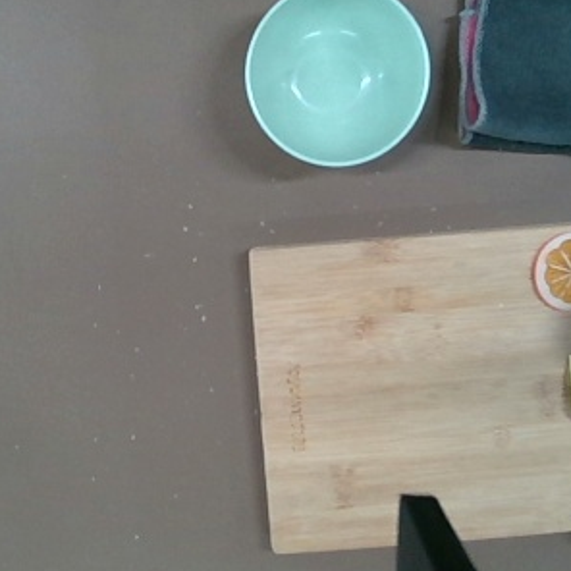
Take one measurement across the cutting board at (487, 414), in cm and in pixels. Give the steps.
True size ≈ 23.8 cm
Opposite edges: (473, 232), (497, 538)
Size in the image = √((497 − 473)² + (538 − 232)²) = 307 px
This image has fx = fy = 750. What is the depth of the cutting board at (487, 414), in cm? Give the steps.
Depth = focal length × true size / size in the image = 750 × 23.8 / 307 = 58.1 cm
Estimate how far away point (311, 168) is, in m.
0.540
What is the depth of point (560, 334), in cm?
54.3
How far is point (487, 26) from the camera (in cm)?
50.4
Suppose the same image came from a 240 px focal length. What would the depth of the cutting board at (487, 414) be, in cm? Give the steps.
Depth = focal length × true size / size in the image = 240 × 23.8 / 307 = 18.6 cm
